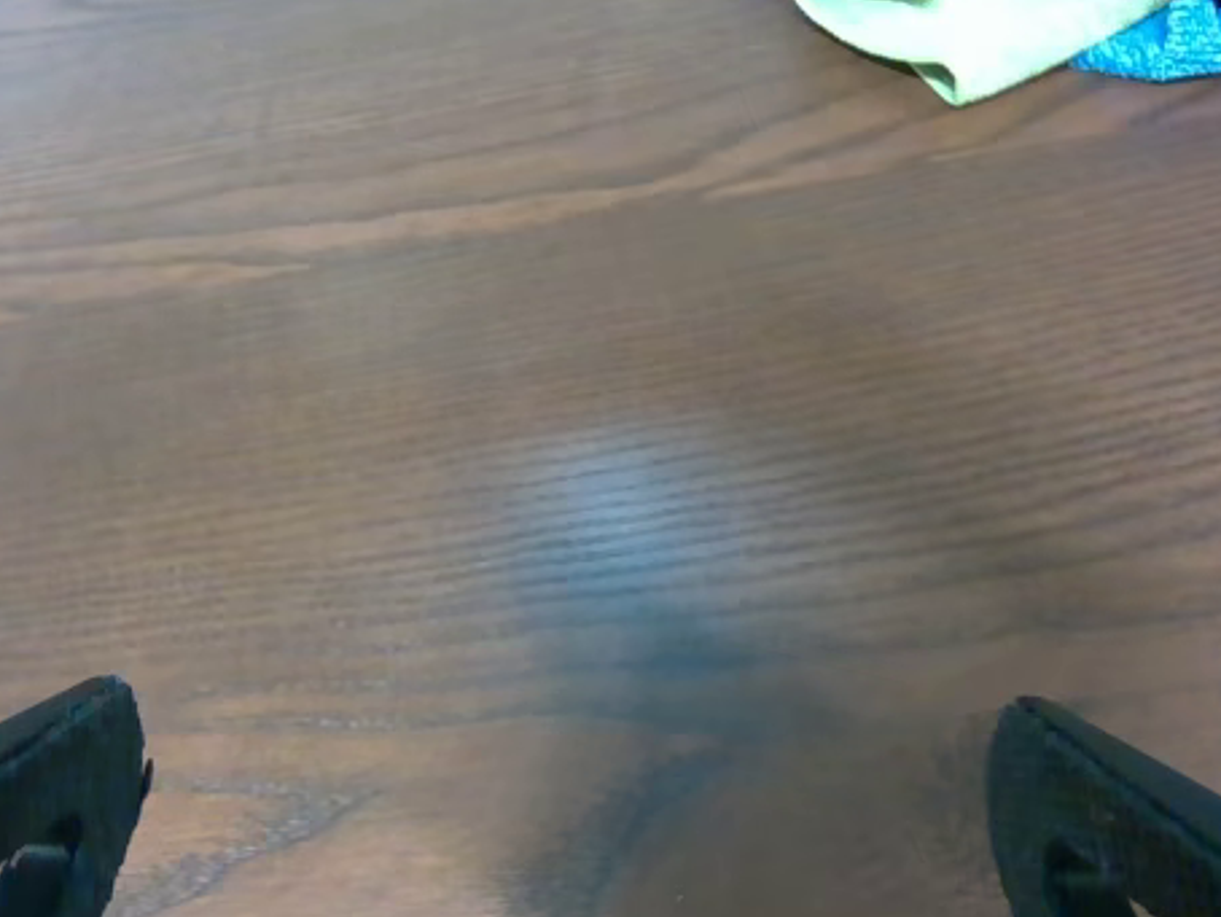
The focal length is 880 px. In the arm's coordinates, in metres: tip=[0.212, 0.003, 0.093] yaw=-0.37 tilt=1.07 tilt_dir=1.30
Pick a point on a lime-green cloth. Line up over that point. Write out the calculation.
Lime-green cloth: pixel (982, 22)
Spot straight below the gripper: (647, 907)
Error right in the picture ≈ 0.131 m
Error up in the picture ≈ 0.265 m
Picture right, in the arm's axes = (cos(yaw), sin(yaw)) = (cos(-0.37), sin(-0.37)) = (0.932, -0.362)
Picture up, in the arm's axes = (-sin(yaw), cos(yaw)) = (0.362, 0.932)
Move = error right × picture right + error up × picture up = 0.131 × (0.932, -0.362) + 0.265 × (0.362, 0.932) = (0.218, 0.200) m
Target = tip + move = (0.212, 0.003) + (0.218, 0.200) = (0.430, 0.203) m
Distance to move = √(0.218² + 0.200²) = 0.296 m
Lined up before moving (within 0.02 m)? 0.296 ≥ 0.02, so no
